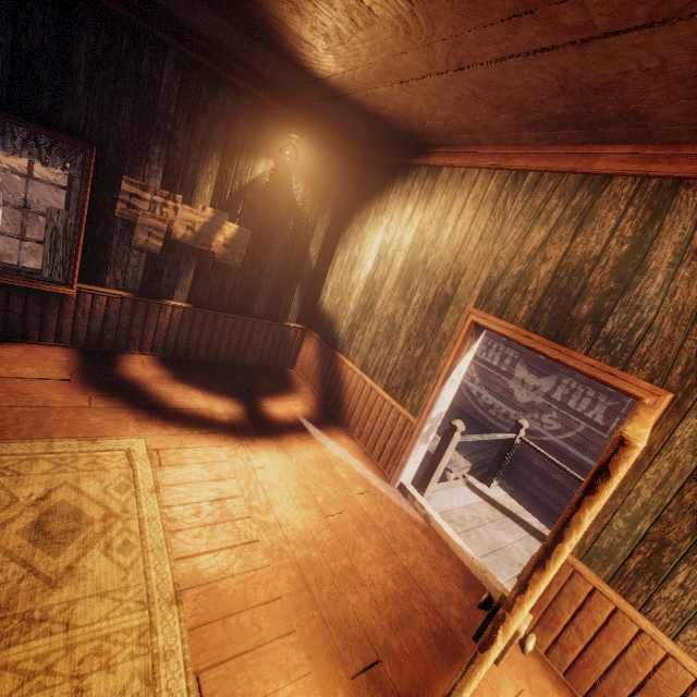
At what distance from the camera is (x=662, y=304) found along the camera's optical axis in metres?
2.54

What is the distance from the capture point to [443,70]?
8.89 feet

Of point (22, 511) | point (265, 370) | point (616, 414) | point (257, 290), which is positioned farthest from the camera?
point (616, 414)

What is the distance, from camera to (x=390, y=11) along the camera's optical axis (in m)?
2.29

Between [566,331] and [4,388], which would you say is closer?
[566,331]

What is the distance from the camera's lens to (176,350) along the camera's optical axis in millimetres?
5285

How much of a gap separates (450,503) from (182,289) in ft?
15.5

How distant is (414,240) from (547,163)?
1.69 m

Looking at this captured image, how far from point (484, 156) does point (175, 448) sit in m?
4.52

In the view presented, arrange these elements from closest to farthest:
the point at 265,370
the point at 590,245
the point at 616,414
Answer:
the point at 590,245, the point at 265,370, the point at 616,414

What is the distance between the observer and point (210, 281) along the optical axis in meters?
5.15

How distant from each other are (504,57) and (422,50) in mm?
621

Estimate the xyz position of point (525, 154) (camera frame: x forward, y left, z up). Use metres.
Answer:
(3.44, -1.75, 1.92)

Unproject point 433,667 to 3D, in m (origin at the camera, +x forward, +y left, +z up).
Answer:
(2.47, -0.61, -2.26)

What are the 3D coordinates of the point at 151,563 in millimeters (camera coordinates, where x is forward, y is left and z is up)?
(2400, 1354, -1481)

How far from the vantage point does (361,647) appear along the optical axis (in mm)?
2416

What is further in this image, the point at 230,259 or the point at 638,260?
the point at 230,259

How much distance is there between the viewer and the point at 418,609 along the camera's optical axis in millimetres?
2848

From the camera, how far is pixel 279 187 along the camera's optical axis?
5.09 metres

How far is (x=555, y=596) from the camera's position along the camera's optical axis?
2814 millimetres

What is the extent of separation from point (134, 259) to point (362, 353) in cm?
328

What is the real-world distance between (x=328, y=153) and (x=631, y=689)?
6.42m

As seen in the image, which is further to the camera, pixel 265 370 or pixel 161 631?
pixel 265 370
